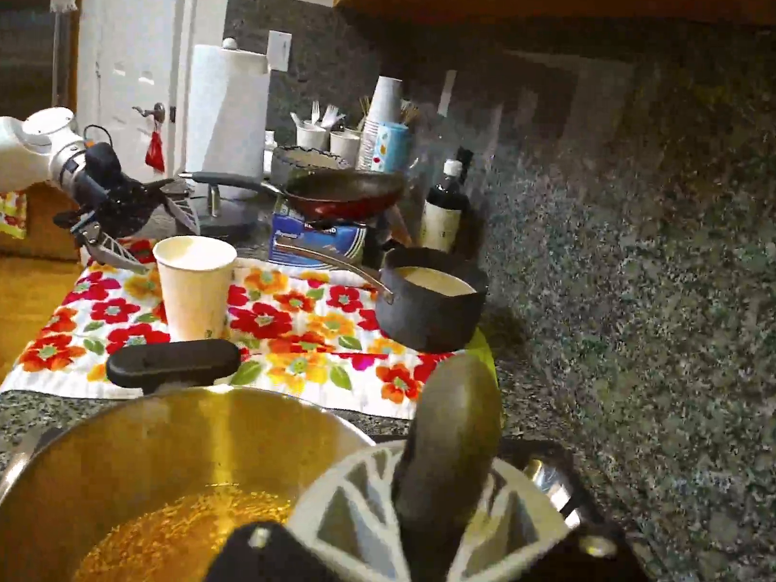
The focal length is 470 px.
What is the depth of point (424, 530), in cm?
9.1
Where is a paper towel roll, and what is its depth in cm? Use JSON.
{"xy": [226, 103], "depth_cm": 81.5}
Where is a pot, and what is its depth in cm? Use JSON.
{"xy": [154, 450], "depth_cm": 23.4}
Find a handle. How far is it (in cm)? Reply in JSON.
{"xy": [286, 242], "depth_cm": 58.3}
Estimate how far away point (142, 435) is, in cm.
23.1
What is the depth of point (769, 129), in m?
0.338
